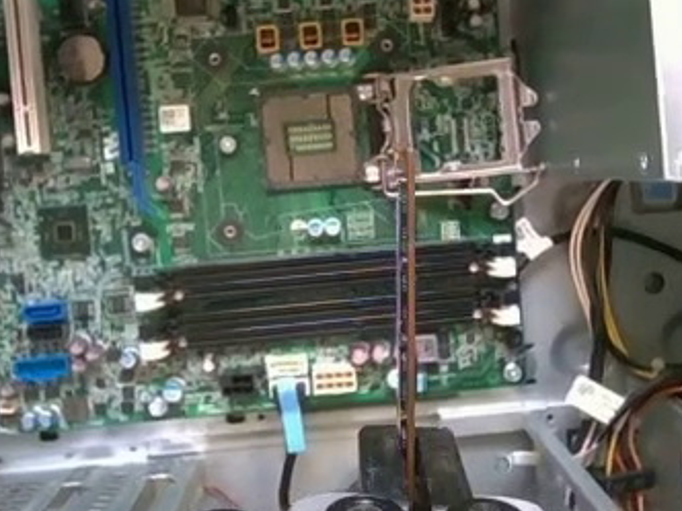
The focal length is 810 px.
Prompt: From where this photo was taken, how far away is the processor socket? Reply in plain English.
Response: Around 35.2 cm.

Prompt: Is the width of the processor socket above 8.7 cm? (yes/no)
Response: no

